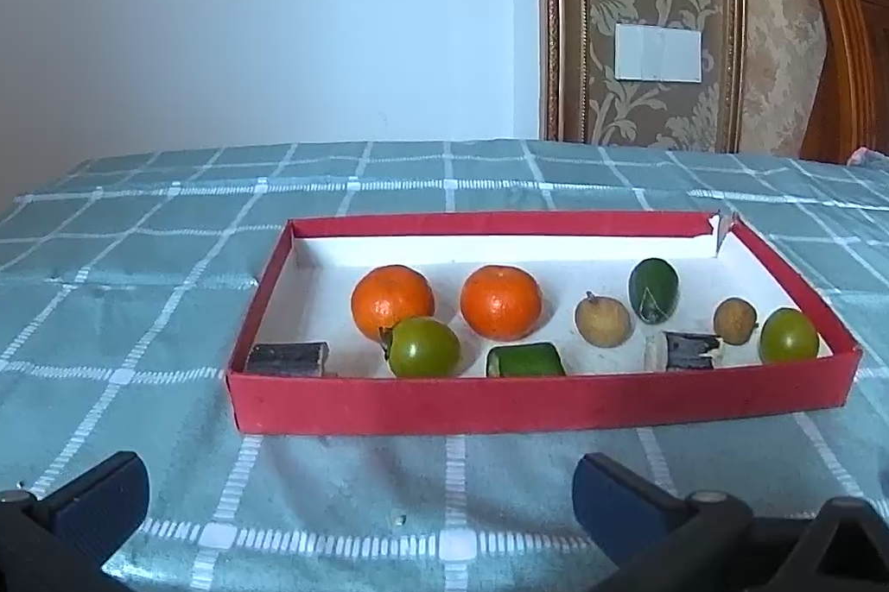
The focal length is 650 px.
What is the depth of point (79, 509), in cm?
10.3
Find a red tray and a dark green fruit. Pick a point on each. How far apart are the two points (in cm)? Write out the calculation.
Red tray: at (562, 248), depth: about 41.9 cm
Dark green fruit: at (423, 349), depth: about 29.2 cm
Gap across the image: about 12.2 cm
Depth gap = 41.9 - 29.2 = 12.7 cm
Total distance = sqrt(gap across the image^2 + depth gap^2) = sqrt(12.2^2 + 12.7^2) = 17.6 cm
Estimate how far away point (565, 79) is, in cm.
87.7
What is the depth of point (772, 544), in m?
0.08
